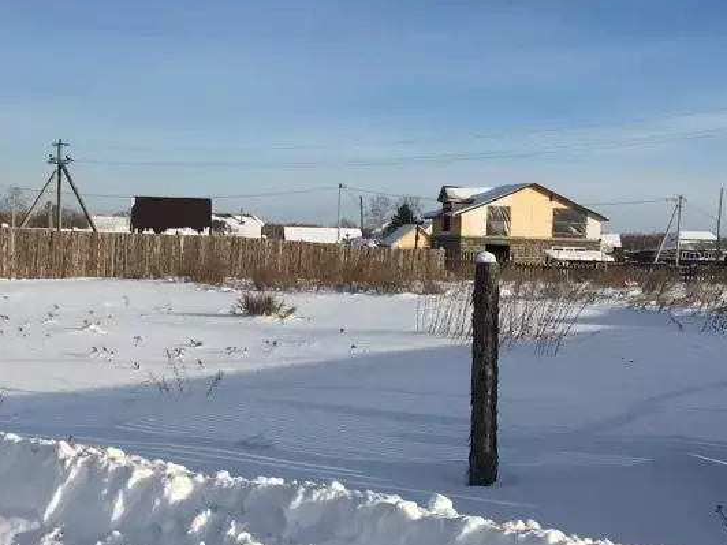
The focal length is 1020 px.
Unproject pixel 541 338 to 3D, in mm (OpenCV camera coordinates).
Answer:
(2556, 954, 14763)

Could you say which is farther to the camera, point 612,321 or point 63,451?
point 612,321

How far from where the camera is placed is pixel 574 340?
1564 cm

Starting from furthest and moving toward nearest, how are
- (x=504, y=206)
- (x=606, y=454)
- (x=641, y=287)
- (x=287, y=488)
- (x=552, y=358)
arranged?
(x=504, y=206), (x=641, y=287), (x=552, y=358), (x=606, y=454), (x=287, y=488)

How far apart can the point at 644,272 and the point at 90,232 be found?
1960cm

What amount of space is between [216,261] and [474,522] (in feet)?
98.1

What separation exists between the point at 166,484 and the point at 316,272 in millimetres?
29002

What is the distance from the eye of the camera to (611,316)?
2232 centimetres

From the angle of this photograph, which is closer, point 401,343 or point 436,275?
point 401,343

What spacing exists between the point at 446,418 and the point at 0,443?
419 cm

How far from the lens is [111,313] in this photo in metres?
19.6

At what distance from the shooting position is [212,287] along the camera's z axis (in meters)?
28.2

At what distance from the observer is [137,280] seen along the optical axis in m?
29.5

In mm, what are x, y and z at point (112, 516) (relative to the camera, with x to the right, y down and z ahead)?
(-1384, 1349, 5496)

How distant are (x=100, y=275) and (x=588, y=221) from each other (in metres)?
48.6

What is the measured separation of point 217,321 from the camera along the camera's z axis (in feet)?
61.1

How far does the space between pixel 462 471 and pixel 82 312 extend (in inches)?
543

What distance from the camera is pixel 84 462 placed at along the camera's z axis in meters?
5.92

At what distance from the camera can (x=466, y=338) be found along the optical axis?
52.8 ft

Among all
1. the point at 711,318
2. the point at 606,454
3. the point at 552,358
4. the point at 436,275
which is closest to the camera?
the point at 606,454

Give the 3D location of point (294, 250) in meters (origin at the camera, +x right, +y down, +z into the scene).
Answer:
(-2.43, -0.75, 35.73)

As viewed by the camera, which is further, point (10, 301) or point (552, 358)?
point (10, 301)

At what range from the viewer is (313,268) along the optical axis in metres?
35.0
